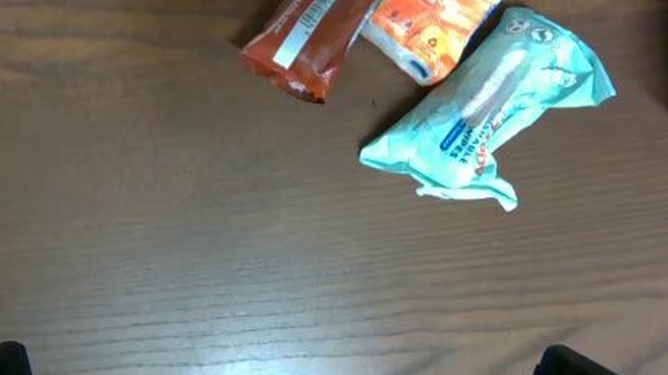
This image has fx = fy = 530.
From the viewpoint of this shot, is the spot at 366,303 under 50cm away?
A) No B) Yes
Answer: B
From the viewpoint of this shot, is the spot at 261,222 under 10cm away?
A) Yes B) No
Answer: B
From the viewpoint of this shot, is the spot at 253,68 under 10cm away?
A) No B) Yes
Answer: A
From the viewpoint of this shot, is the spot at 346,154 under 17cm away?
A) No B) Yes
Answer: A
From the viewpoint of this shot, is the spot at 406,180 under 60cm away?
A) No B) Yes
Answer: B
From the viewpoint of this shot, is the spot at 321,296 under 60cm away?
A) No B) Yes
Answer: B
